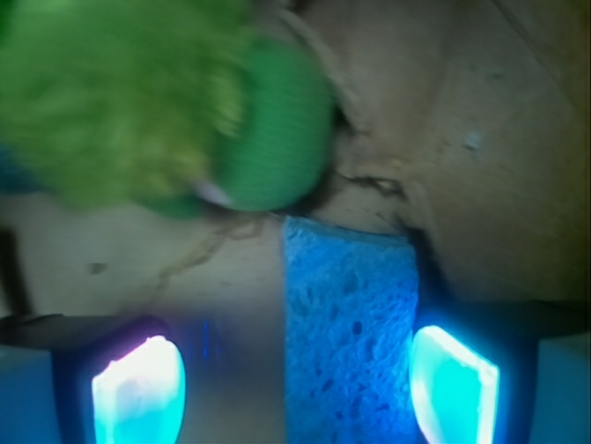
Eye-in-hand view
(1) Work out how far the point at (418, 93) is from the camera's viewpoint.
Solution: It's 3.5 inches away.
